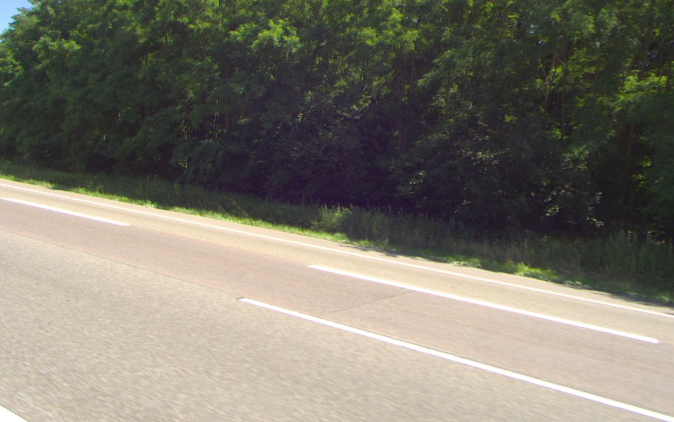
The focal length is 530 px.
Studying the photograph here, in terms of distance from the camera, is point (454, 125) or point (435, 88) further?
point (435, 88)

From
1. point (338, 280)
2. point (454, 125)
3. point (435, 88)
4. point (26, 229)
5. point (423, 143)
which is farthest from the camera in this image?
point (435, 88)

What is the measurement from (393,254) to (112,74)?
88.8 feet

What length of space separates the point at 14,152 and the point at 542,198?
40.3m

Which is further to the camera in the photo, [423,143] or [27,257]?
[423,143]

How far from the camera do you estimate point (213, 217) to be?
69.5 feet

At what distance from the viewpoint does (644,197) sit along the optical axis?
21649 mm

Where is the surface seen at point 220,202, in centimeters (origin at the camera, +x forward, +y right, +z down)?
(2361, -530, -37)

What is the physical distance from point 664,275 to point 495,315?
382 inches

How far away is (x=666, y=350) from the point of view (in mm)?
7645

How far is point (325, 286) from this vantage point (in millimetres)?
8732

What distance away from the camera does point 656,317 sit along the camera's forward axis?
34.9ft

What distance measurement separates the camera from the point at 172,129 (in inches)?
1261

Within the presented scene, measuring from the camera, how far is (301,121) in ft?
87.0

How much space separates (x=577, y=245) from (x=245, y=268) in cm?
1413

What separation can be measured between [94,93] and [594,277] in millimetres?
29055

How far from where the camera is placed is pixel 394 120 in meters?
26.1

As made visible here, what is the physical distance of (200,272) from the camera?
28.1 ft

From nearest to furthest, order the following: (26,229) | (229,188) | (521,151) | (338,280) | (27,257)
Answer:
(27,257)
(338,280)
(26,229)
(521,151)
(229,188)

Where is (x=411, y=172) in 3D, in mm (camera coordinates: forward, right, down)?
(26932, 3739, -1874)

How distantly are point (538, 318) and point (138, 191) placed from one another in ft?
69.2

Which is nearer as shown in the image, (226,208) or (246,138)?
(226,208)

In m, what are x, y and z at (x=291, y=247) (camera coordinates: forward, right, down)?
(14.24, -1.25, 0.93)
